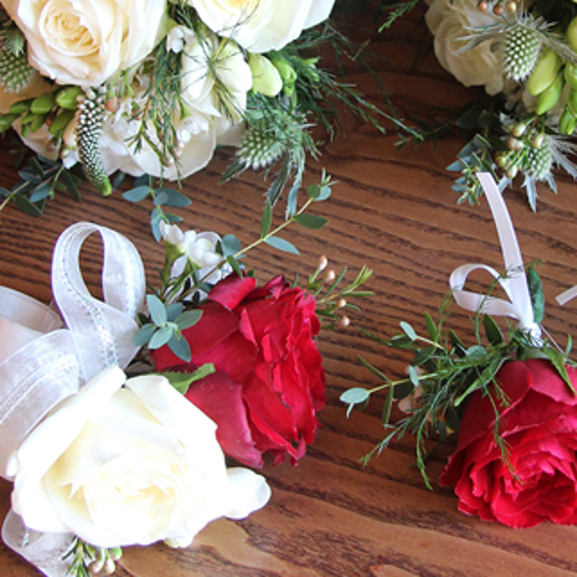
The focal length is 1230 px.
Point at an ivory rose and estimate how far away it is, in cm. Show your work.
Position in the image: (128, 468)
Edge pixels: (11, 459), (266, 482)
Apparent size = √((266 - 11)² + (482 - 459)²) = 256 px
Physical size ≈ 9.4 cm
Distance = focal length × physical size / apparent size = 1230 × 9.4 / 256 = 45.2 cm
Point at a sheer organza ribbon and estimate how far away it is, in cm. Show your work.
Position in the image: (36, 367)
Edge pixels: (4, 540), (101, 227)
Apparent size = √((101 - 4)² + (540 - 227)²) = 328 px
Physical size ≈ 12.8 cm
Distance = focal length × physical size / apparent size = 1230 × 12.8 / 328 = 48.0 cm
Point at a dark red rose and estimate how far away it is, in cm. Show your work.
Position in the image: (256, 369)
Edge pixels: (243, 277), (277, 464)
Apparent size = √((277 - 243)² + (464 - 277)²) = 190 px
Physical size ≈ 7.4 cm
Distance = focal length × physical size / apparent size = 1230 × 7.4 / 190 = 47.9 cm
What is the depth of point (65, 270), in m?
0.50
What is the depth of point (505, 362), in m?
0.50
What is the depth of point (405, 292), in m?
0.56
